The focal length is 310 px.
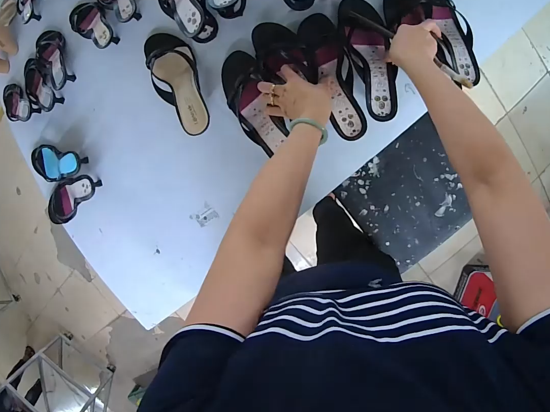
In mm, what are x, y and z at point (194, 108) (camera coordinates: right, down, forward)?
(-148, -173, 531)

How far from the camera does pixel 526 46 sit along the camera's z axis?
99.0cm

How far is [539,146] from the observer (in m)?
1.102

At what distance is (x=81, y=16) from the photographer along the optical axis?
0.547 metres

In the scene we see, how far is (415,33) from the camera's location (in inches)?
16.00

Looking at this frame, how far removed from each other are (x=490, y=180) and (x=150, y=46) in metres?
0.658

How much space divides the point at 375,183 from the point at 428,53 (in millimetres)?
321

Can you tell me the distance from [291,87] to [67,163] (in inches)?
21.72

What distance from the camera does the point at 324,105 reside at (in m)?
0.458

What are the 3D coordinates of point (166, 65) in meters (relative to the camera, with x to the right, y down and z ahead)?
(-0.236, -0.287, 0.580)

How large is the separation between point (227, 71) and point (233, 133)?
12.4 centimetres

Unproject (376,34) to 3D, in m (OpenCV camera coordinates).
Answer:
(0.193, -0.330, 0.514)

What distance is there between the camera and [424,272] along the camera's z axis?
137.7 centimetres

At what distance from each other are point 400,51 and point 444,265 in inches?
49.58

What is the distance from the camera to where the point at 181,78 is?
55.3cm

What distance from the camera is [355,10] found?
506mm

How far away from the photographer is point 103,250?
2.364ft
